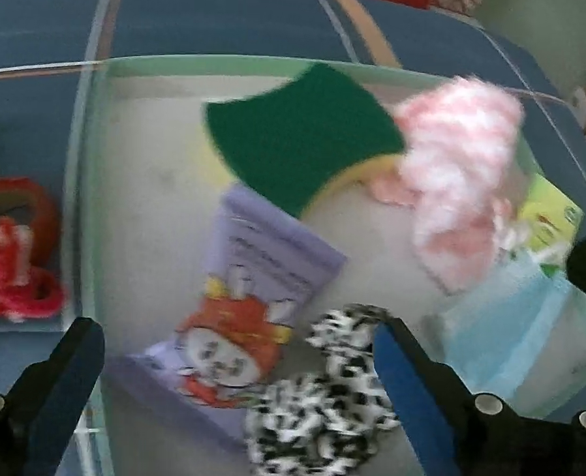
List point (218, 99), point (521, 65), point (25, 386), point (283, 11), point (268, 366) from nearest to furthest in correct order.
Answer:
point (25, 386), point (268, 366), point (218, 99), point (283, 11), point (521, 65)

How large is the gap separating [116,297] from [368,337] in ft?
0.355

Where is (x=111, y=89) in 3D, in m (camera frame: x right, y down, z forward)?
(-0.101, -0.084, 0.199)

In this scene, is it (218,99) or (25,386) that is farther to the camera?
(218,99)

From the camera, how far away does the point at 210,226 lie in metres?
0.194

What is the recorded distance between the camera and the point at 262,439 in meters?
0.140

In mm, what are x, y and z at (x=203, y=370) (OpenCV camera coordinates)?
(-31, 49, 138)

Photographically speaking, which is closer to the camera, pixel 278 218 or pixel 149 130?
pixel 278 218

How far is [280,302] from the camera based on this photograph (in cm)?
15.8

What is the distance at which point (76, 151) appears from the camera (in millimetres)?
192

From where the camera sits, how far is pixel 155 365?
0.447ft

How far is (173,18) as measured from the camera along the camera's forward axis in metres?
0.268

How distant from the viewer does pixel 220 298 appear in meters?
0.144

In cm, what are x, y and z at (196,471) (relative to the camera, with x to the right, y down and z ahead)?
(-3.6, 9.7, 14.2)

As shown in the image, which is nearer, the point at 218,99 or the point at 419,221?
the point at 419,221

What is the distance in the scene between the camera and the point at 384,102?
10.77 inches

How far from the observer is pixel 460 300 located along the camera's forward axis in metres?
0.195

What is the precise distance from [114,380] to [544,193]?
264 mm

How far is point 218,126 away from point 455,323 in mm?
153

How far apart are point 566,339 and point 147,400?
0.272 m

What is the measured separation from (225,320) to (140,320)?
0.046 m

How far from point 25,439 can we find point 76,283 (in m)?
0.119

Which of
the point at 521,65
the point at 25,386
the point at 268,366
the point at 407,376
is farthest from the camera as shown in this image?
the point at 521,65
